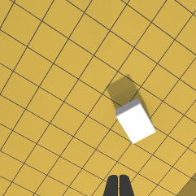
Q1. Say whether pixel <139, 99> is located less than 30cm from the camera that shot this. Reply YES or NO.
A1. YES.

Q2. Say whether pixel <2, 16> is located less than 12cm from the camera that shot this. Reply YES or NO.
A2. NO.

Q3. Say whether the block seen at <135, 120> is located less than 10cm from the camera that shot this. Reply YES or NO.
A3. NO.

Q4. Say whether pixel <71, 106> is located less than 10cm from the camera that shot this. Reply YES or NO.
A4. NO.

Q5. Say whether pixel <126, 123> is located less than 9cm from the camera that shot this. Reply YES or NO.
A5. NO.

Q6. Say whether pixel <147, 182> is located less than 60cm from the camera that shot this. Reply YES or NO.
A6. YES.

